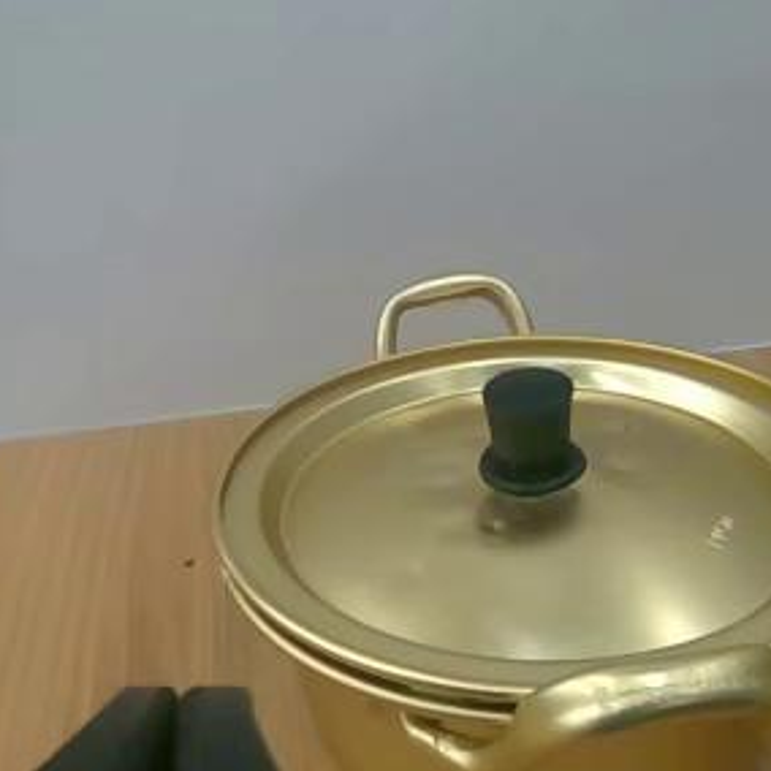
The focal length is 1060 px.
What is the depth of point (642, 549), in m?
0.25
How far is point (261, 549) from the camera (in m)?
0.27
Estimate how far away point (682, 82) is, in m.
0.42
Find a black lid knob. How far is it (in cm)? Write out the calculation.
Location: (533, 457)
Opposite edges: (533, 367), (533, 495)
Size in the image = 495 − 367 = 128 px
Real size ≈ 3.3 cm
Depth = focal length × real size / size in the image = 1060 × 3.3 / 128 = 27.3 cm
